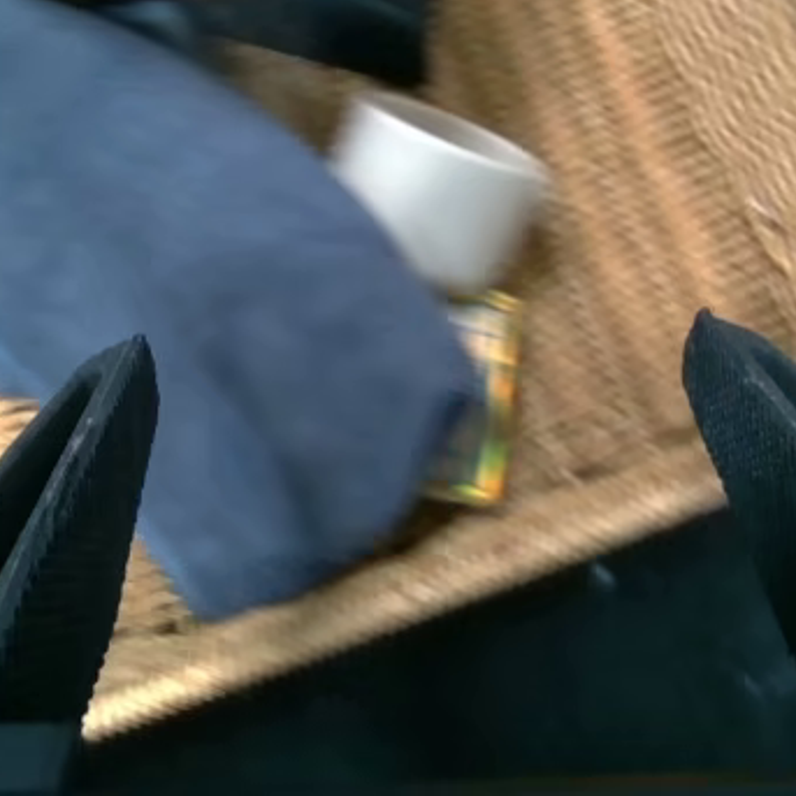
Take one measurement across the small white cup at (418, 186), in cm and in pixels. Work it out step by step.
Physical size ~ 6.1 cm
Endpoints: (335, 145), (524, 239)
Size in the image = sqrt((524 - 335)**2 + (239 - 145)**2) = 211 px
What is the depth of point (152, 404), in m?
0.122
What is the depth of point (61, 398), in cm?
10.3
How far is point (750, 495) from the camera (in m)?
0.107
